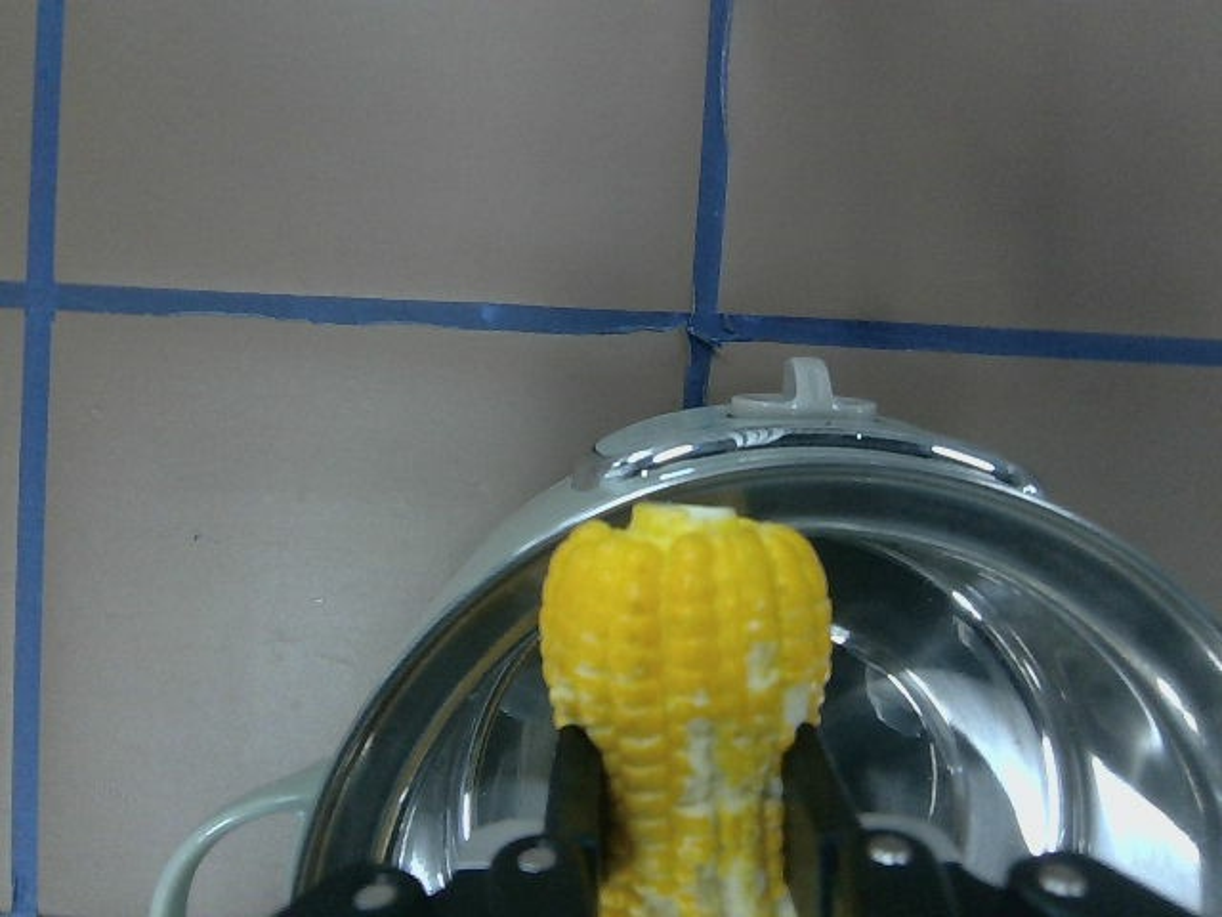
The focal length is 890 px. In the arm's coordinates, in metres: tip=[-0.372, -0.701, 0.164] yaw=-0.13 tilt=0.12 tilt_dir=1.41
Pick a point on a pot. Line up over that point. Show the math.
Pot: at (802, 449)
Where the gripper would land: (684, 779)
Gap right in the image ≈ 0.030 m
Gap up in the image ≈ 0.059 m
Image right, in the arm's axes = (cos(yaw), sin(yaw)) = (cos(-0.13), sin(-0.13)) = (0.992, -0.130)
Image up, in the arm's axes = (-sin(yaw), cos(yaw)) = (0.130, 0.992)
Move = gap right · image right + gap up · image up = 0.030 · (0.992, -0.130) + 0.059 · (0.130, 0.992) = (0.037, 0.055) m
Target = tip + move = (-0.372, -0.701) + (0.037, 0.055) = (-0.335, -0.646) m
Length of the move = √(0.037² + 0.055²) = 0.066 m
Lined up to begin with (within 0.02 m)? 0.066 ≥ 0.02, so no
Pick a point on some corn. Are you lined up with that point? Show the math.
Corn: at (688, 633)
Where the gripper would land: (684, 779)
Gap right in the image ≈ 0.000 m
Gap up in the image ≈ 0.029 m
Image right, in the arm's axes = (cos(yaw), sin(yaw)) = (cos(-0.13), sin(-0.13)) = (0.992, -0.130)
Image up, in the arm's axes = (-sin(yaw), cos(yaw)) = (0.130, 0.992)
Move = gap right · image right + gap up · image up = 0.000 · (0.992, -0.130) + 0.029 · (0.130, 0.992) = (0.004, 0.029) m
Target = tip + move = (-0.372, -0.701) + (0.004, 0.029) = (-0.368, -0.672) m
Length of the move = √(0.004² + 0.029²) = 0.029 m
Lined up (within 0.02 m)? 0.029 ≥ 0.02, so no
